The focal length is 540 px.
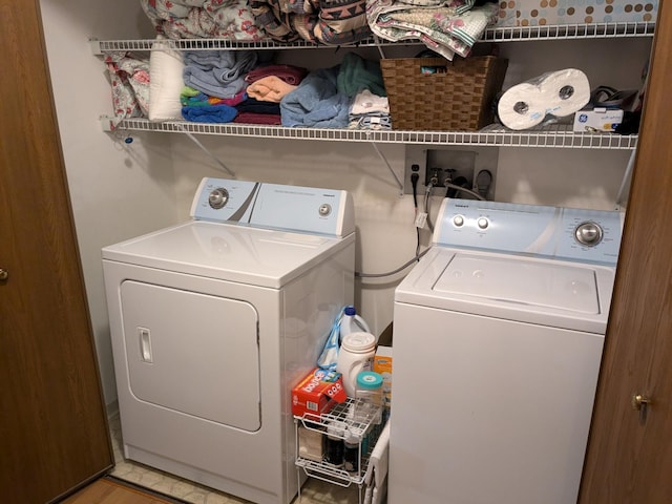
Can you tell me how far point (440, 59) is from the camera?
5.70ft

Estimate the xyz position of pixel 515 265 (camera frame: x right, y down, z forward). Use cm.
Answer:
(61, 4, 182)

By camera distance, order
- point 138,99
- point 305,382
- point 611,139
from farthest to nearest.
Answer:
point 138,99, point 305,382, point 611,139

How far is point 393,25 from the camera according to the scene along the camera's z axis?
5.56ft

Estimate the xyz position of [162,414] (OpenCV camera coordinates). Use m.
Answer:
(-0.68, 0.63, 2.09)

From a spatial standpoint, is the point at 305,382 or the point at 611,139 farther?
the point at 305,382

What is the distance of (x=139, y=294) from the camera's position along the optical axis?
197cm

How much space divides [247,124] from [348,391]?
3.65ft

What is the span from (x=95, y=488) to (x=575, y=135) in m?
2.19

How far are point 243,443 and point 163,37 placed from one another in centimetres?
165

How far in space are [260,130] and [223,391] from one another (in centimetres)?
99

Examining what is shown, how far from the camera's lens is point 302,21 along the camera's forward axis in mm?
1856

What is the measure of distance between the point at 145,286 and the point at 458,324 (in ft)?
3.67

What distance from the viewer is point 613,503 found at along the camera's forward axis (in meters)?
1.12

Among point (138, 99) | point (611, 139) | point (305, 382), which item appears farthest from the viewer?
point (138, 99)

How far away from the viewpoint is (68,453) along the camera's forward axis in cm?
204

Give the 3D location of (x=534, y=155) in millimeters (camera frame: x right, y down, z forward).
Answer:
(759, -366, 2047)

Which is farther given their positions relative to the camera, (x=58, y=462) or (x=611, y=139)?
(x=58, y=462)

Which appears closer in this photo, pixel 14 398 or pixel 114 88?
pixel 14 398

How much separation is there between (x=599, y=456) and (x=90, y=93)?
226cm

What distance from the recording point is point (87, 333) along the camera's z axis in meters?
2.03

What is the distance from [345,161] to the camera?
2373mm

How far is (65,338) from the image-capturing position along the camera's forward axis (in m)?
1.96
